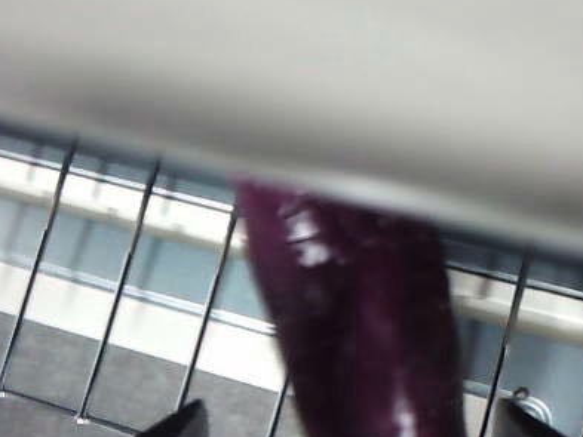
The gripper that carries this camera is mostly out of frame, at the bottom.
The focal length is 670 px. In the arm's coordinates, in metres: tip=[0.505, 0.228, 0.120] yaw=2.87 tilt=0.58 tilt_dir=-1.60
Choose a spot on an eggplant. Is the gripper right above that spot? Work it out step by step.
Eggplant: at (352, 279)
Going straight down, the gripper lands at: (355, 417)
Gap right in the picture ≈ 0.002 m
Gap up in the picture ≈ 0.024 m
Picture right, in the arm's axes = (cos(yaw), sin(yaw)) = (cos(2.87), sin(2.87)) = (-0.963, 0.268)
Picture up, in the arm's axes = (-sin(yaw), cos(yaw)) = (-0.268, -0.963)
Move = gap right · picture right + gap up · picture up = 0.002 · (-0.963, 0.268) + 0.024 · (-0.268, -0.963) = (-0.008, -0.023) m
New position = tip + move = (0.505, 0.228) + (-0.008, -0.023) = (0.497, 0.205) m
Distance to move = √((-0.008)² + (-0.023)²) = 0.024 m
Lined up (within 0.02 m)? 0.024 ≥ 0.02, so no
